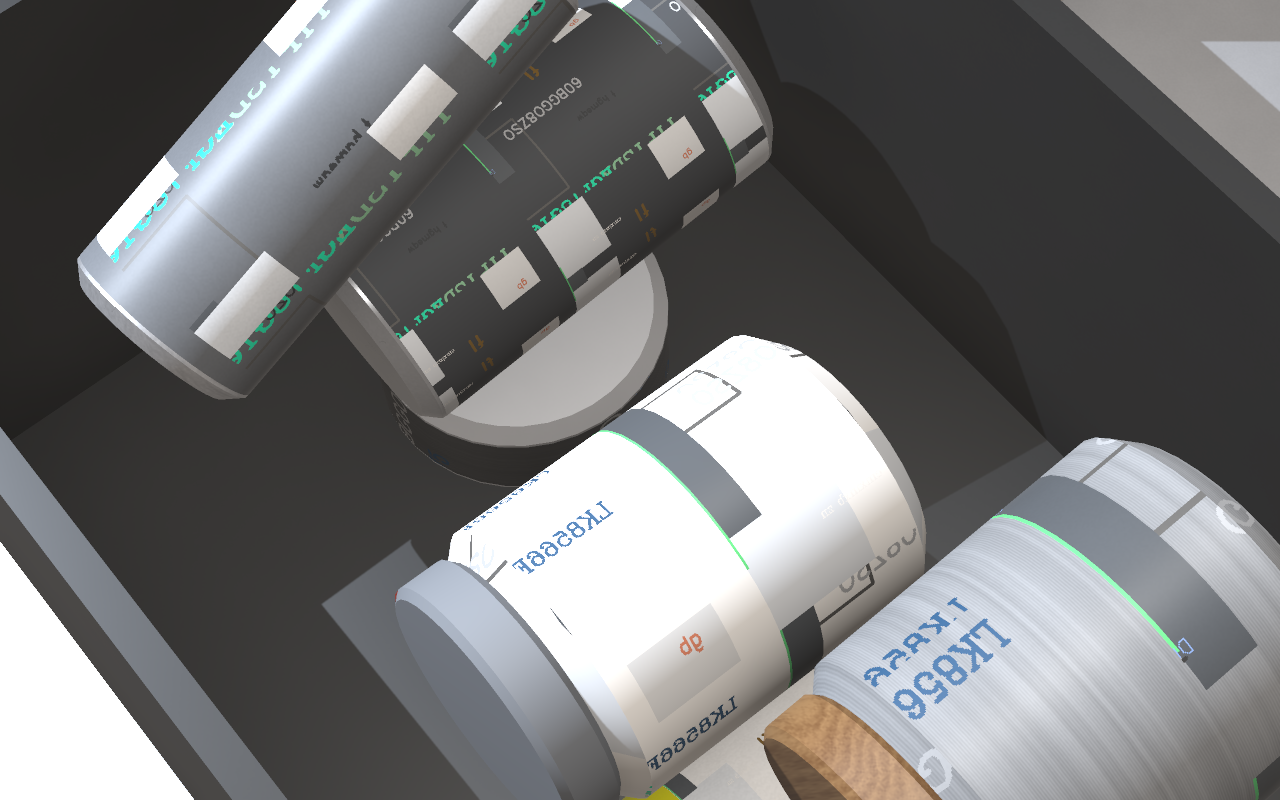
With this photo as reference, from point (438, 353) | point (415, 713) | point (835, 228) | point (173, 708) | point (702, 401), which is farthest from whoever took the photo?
point (835, 228)

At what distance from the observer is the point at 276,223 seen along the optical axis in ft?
1.868

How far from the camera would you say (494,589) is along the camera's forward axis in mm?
536

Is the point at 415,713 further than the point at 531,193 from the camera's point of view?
Yes

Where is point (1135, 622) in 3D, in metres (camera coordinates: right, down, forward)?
(0.104, 0.047, 0.509)

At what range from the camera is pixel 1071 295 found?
63.0 centimetres

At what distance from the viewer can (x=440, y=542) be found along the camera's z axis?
0.688 meters

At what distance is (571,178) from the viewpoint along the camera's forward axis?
62.1 cm

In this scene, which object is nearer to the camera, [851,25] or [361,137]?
[361,137]

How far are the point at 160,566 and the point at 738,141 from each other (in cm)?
20.4

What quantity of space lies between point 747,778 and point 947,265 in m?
0.167

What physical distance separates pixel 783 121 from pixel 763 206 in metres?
0.031

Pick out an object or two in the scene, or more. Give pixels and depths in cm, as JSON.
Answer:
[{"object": "jar", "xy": [666, 576], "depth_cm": 53.2}]

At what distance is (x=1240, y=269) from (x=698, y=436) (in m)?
0.130

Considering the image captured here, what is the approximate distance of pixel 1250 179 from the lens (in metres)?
0.541

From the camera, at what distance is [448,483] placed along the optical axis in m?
0.696

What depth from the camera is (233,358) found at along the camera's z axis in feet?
1.899

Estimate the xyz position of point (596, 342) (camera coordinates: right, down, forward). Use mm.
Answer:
(-12, -16, 676)
